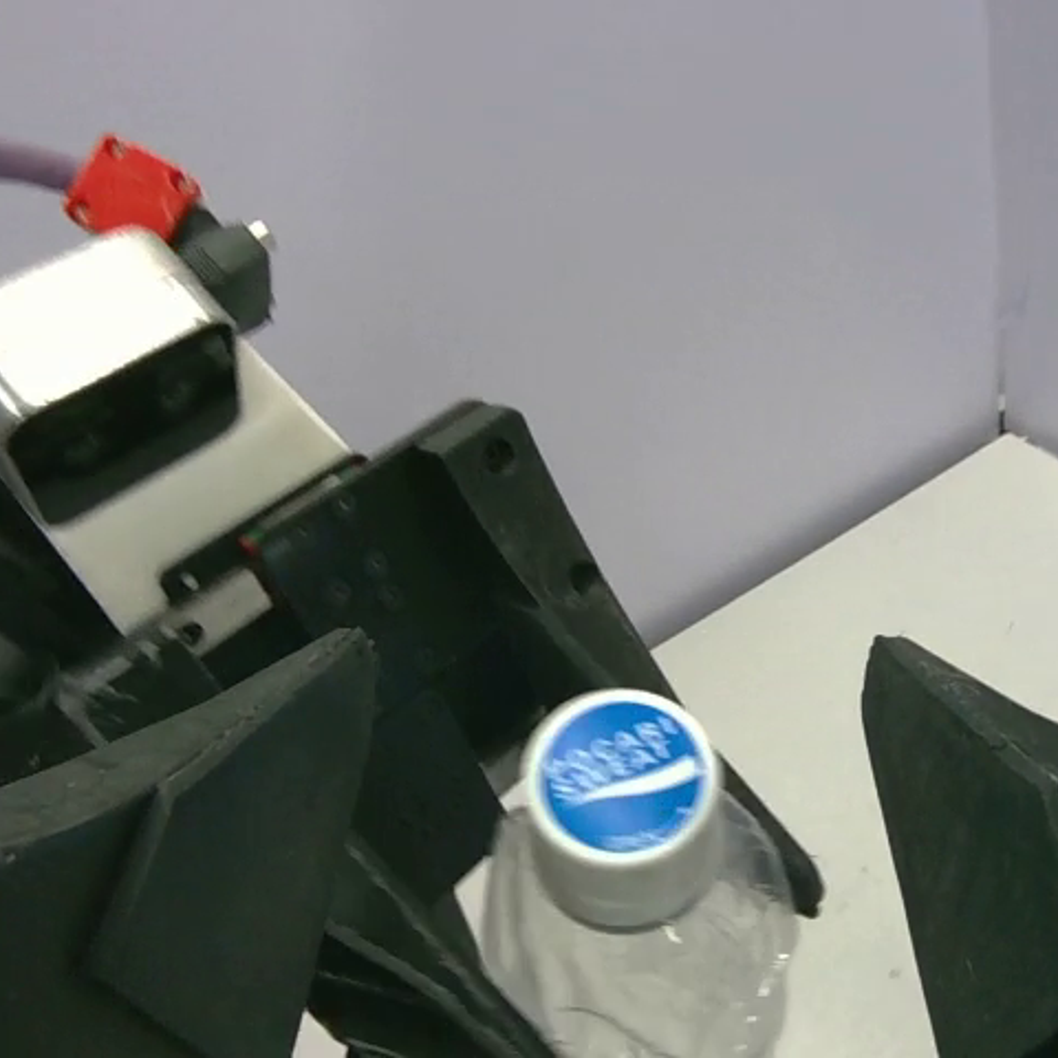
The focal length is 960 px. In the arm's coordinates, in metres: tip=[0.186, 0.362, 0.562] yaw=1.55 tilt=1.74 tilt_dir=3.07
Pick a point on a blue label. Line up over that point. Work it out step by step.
Blue label: at (624, 765)
Where the gripper would land: (626, 673)
Offset right in the image ≈ -0.001 m
Offset up in the image ≈ -0.016 m
Image right, in the arm's axes = (cos(yaw), sin(yaw)) = (cos(1.55), sin(1.55)) = (0.021, 1.000)
Image up, in the arm's axes = (-sin(yaw), cos(yaw)) = (-1.000, 0.021)
Move = offset right * image right + offset up * image up = -0.001 * (0.021, 1.000) + (-0.016) * (-1.000, 0.021) = (0.016, -0.001) m
Target = tip + move = (0.186, 0.362) + (0.016, -0.001) = (0.202, 0.361) m
Distance to move = sqrt(0.016^2 + (-0.001)^2) = 0.016 m
Lined up to begin with (within 0.02 m)? 0.016 < 0.02, so yes
